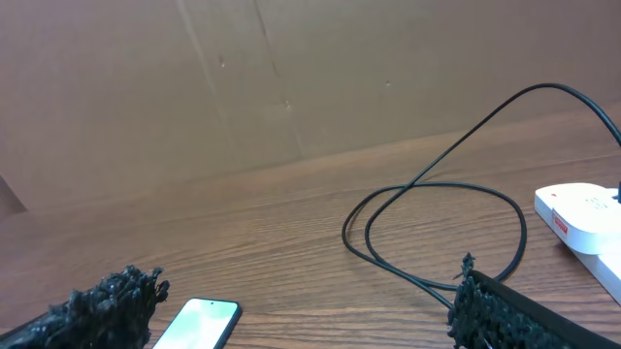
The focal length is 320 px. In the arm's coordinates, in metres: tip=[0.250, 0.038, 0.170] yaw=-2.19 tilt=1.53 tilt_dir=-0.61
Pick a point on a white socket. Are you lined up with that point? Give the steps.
White socket: pixel (582, 213)
Where the gripper would land if it went straight down: below the image
Error right in the image ≈ 0.206 m
Error up in the image ≈ 0.154 m
Image right, in the arm's axes = (cos(yaw), sin(yaw)) = (cos(-2.19), sin(-2.19)) = (-0.580, -0.814)
Image up, in the arm's axes = (-sin(yaw), cos(yaw)) = (0.814, -0.580)
Move = error right × image right + error up × image up = 0.206 × (-0.580, -0.814) + 0.154 × (0.814, -0.580) = (0.006, -0.257) m
Target = tip + move = (0.250, 0.038) + (0.006, -0.257) = (0.256, -0.219) m
Length of the move = √(0.006² + (-0.257)²) = 0.257 m
Lined up (within 0.02 m)? 0.257 ≥ 0.02, so no
